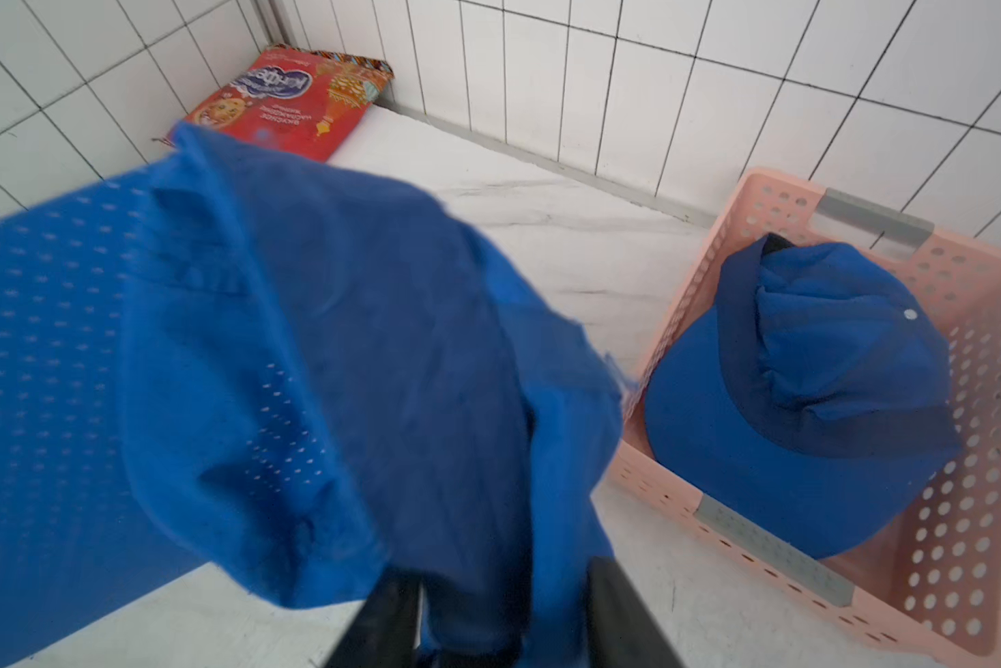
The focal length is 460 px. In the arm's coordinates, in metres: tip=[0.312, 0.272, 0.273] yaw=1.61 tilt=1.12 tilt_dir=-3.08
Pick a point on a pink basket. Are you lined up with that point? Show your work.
Pink basket: pixel (993, 466)
Going straight down, the gripper lands at: (503, 583)
Offset right in the image: about 0.299 m
Offset up in the image: about 0.093 m
Image right, in the arm's axes = (cos(yaw), sin(yaw)) = (cos(1.61), sin(1.61)) = (-0.039, 0.999)
Image up, in the arm's axes = (-sin(yaw), cos(yaw)) = (-0.999, -0.039)
Move = offset right * image right + offset up * image up = 0.299 * (-0.039, 0.999) + 0.093 * (-0.999, -0.039) = (-0.105, 0.295) m
Target = tip + move = (0.312, 0.272) + (-0.105, 0.295) = (0.207, 0.567) m
Length of the move = sqrt((-0.105)^2 + 0.295^2) = 0.313 m
Lined up (within 0.02 m)? 0.313 >= 0.02, so no
